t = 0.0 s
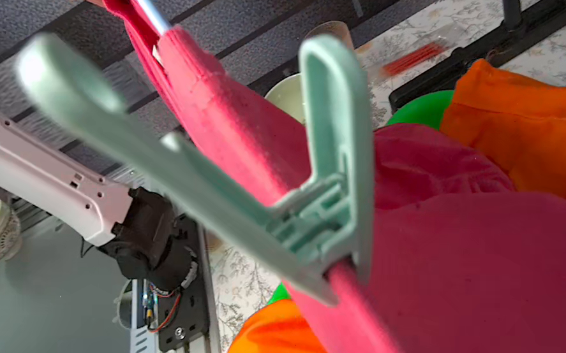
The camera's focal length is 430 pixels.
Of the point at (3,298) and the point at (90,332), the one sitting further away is the point at (3,298).
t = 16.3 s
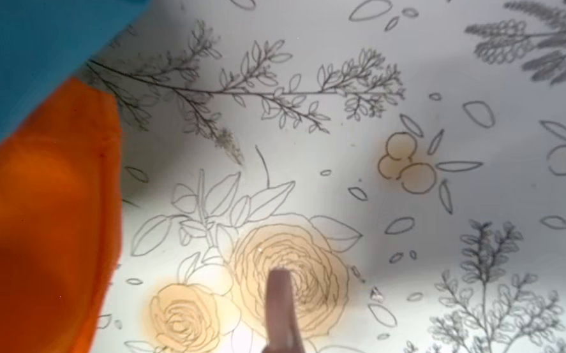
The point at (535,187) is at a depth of 4.5 inches.
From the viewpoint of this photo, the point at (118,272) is 6.0 inches away.
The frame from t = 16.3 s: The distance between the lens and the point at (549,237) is 4.6 inches.
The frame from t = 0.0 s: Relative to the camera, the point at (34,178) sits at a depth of 18.0 inches.
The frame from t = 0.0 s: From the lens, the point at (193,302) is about 22.9 inches away.
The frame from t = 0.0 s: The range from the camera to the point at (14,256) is 32.8 inches.
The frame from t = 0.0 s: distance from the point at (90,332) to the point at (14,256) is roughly 12.5 inches
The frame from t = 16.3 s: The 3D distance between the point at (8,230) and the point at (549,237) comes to 5.0 inches.
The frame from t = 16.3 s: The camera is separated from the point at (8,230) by 3.0 inches.
